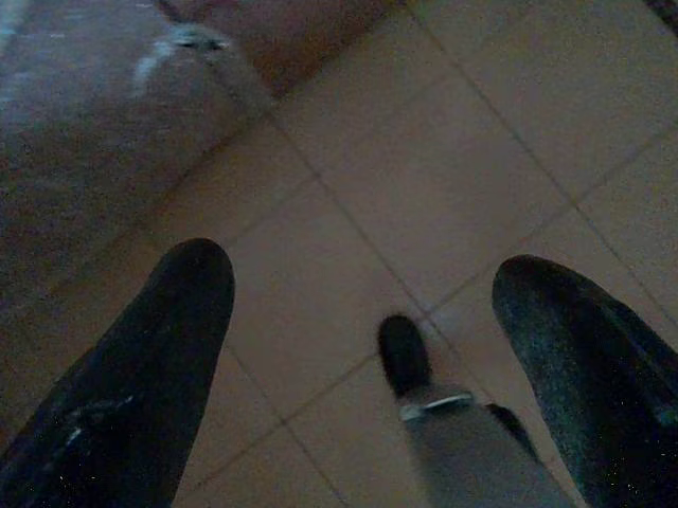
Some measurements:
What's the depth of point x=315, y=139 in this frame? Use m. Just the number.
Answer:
0.67
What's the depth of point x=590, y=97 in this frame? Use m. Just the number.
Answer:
0.64
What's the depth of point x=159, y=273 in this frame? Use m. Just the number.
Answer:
0.08
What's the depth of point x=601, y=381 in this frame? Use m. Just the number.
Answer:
0.07
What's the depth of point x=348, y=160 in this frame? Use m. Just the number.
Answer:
0.67
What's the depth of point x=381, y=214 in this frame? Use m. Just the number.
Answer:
0.67
